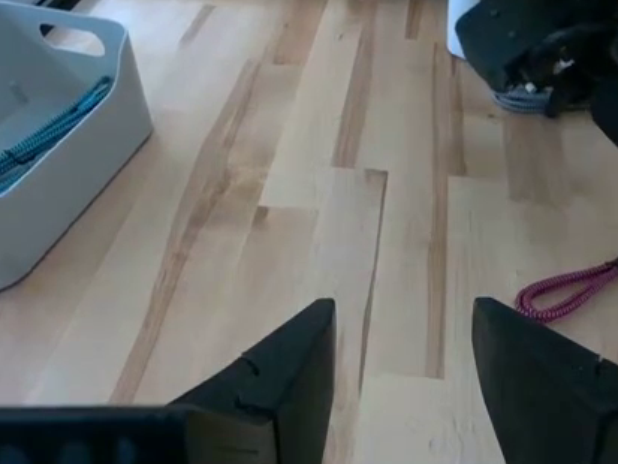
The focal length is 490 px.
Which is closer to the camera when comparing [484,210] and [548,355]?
[548,355]

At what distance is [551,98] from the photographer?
1.122ft

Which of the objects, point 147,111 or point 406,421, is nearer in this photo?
point 406,421

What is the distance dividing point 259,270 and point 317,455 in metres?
0.231

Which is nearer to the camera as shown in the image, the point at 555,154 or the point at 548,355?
the point at 548,355

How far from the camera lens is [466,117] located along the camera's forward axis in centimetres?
39.2

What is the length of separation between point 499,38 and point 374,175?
0.126m

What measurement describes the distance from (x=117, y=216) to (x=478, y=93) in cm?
30.8

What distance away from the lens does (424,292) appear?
0.964 feet

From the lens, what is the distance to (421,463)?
23.4 centimetres

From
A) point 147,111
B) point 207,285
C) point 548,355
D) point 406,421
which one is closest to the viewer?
point 548,355

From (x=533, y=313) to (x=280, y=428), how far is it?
0.250 meters

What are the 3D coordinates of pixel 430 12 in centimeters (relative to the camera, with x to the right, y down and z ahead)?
(13.0, -23.4, 50.4)

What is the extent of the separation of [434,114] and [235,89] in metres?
0.178

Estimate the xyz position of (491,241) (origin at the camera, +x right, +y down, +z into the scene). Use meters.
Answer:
(0.122, 0.006, 0.312)

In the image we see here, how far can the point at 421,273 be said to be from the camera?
303 mm

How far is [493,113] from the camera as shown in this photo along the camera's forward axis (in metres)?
0.394

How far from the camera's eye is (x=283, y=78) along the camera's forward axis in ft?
1.468

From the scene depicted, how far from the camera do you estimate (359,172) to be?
36.2 centimetres

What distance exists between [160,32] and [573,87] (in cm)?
40.4

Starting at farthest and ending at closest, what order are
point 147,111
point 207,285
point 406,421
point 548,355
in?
point 147,111 → point 207,285 → point 406,421 → point 548,355

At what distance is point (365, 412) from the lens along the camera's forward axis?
0.827 feet

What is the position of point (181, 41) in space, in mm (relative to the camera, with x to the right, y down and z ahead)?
(-126, -192, 501)
